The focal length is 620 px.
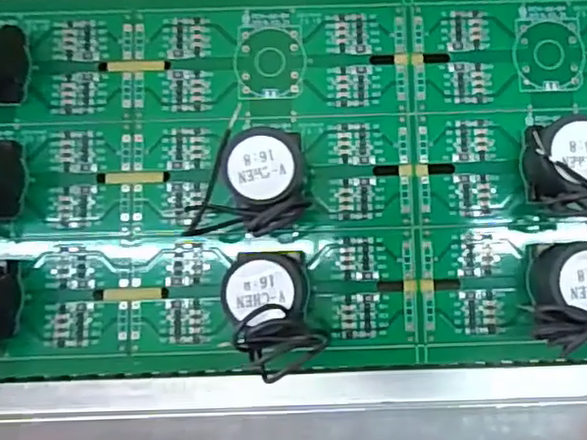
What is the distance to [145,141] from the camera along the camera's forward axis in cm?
22.6

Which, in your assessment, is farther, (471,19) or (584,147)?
(471,19)

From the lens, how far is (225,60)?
226 millimetres

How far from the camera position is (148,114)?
0.744 feet

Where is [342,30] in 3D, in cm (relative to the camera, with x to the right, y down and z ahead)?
(1.8, -6.9, 22.0)

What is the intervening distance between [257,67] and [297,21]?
0.022 m

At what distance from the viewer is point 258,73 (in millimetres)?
223

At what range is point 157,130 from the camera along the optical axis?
226 millimetres

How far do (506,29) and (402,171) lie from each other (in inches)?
2.53

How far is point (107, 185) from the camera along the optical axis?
22.8 cm

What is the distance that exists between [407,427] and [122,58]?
161 millimetres

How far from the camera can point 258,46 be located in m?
0.224

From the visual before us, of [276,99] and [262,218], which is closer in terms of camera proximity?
[262,218]

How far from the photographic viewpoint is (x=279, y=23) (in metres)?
0.223

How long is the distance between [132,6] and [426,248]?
0.137 m

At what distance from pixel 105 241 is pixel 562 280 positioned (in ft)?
0.501

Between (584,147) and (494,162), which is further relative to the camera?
(494,162)

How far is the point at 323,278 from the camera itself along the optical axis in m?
0.215

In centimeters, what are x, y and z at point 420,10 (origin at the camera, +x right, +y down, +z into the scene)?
(4.6, -7.6, 21.7)

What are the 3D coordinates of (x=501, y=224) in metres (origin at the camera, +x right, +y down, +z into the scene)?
(0.072, 0.002, 0.208)

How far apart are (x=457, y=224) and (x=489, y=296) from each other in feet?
0.088
